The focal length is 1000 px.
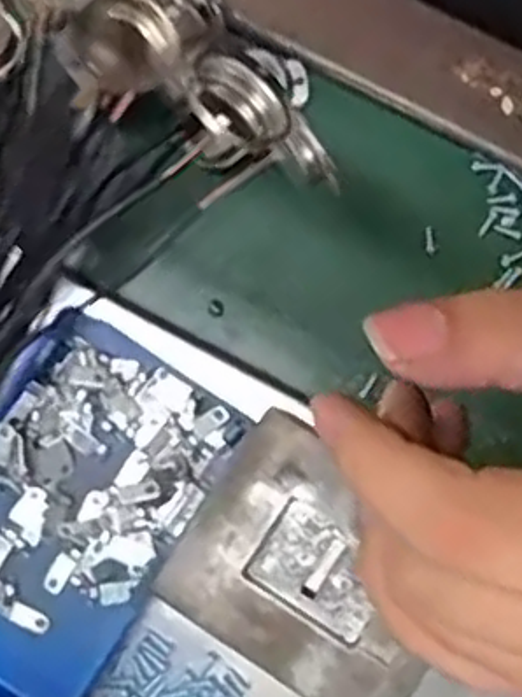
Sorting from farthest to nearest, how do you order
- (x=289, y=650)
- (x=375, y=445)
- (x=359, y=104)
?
(x=359, y=104), (x=289, y=650), (x=375, y=445)

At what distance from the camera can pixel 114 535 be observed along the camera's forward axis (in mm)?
309

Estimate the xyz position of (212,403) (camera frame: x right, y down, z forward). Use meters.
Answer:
(-0.015, 0.017, 0.308)

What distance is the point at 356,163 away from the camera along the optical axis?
34.3cm

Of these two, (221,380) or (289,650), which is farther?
(221,380)

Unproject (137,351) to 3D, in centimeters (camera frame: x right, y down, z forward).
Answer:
(-3.8, 0.1, 31.4)

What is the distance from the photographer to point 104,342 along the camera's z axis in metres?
0.32

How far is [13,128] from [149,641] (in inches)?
6.52

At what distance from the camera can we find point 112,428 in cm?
31.2

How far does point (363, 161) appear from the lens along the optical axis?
0.34 metres

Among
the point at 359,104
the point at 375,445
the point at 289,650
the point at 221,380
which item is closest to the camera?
the point at 375,445

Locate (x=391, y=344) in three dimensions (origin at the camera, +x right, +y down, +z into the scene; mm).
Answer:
(26, -1, 194)

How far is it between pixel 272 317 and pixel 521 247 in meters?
0.09

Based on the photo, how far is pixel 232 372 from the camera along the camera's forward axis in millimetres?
309

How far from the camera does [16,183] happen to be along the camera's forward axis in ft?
1.06

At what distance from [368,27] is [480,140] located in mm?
55

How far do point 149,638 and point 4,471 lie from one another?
6.9 cm

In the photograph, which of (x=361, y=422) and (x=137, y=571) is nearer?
(x=361, y=422)

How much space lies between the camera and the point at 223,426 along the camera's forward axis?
30.7 centimetres

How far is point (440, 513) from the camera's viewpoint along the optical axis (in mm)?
186

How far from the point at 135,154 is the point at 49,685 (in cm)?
16.8

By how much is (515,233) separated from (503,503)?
0.17m

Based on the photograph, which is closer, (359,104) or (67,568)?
(67,568)
